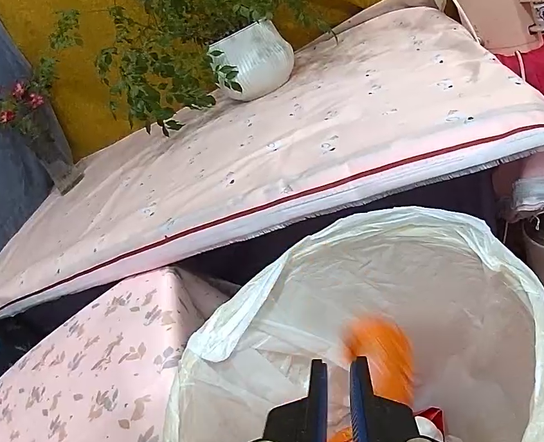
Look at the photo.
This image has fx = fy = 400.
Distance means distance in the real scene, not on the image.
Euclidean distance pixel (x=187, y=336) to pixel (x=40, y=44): 43.0 inches.
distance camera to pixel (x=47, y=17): 35.5 inches.
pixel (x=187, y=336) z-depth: 14.3 inches.
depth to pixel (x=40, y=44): 38.2 inches.
